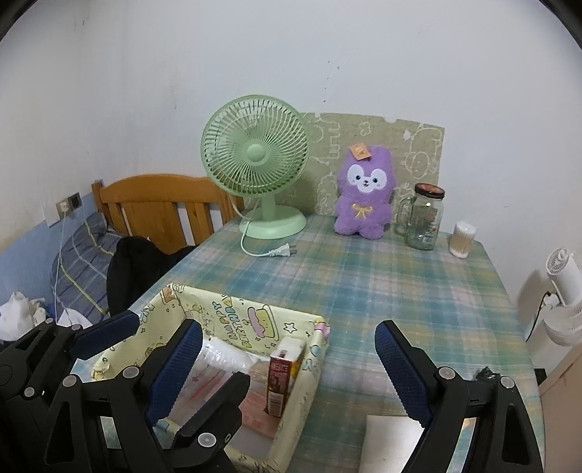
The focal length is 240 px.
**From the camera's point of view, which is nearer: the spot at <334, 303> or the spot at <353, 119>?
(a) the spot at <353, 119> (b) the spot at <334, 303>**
b

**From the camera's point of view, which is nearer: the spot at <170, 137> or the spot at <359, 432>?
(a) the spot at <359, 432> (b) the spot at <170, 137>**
a

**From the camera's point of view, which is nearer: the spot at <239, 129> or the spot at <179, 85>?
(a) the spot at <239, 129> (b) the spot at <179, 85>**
a

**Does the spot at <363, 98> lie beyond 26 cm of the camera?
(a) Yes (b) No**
a

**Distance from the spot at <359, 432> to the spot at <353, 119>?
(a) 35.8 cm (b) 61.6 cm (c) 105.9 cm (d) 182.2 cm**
b

